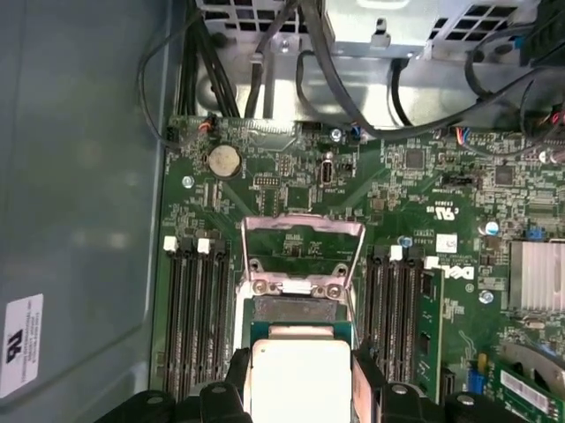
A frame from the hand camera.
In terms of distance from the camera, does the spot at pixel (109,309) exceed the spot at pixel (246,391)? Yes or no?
yes
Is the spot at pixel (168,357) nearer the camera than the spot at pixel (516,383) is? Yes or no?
no
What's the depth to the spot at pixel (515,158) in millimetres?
about 225 millimeters
